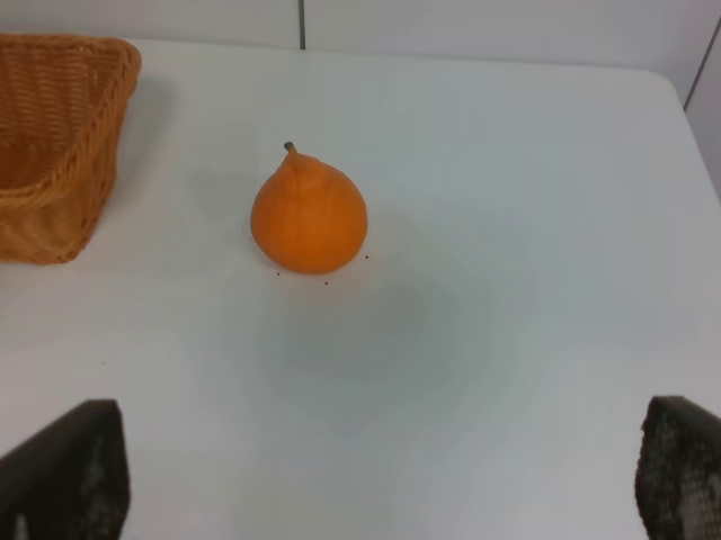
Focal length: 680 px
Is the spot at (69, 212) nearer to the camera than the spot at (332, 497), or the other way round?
The spot at (332, 497).
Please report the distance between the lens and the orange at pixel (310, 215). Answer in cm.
Roughly 44.6 centimetres.
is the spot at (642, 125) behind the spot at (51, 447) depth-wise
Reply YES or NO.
YES.
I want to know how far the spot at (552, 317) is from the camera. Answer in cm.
Roughly 46.1 centimetres.
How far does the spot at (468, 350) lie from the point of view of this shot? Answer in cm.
Roughly 44.6 centimetres.
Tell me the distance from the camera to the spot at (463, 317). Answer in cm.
Roughly 46.4 centimetres.
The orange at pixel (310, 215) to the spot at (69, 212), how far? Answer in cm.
Roughly 16.9 centimetres.
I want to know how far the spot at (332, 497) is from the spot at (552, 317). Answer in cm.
Roughly 19.1 centimetres.
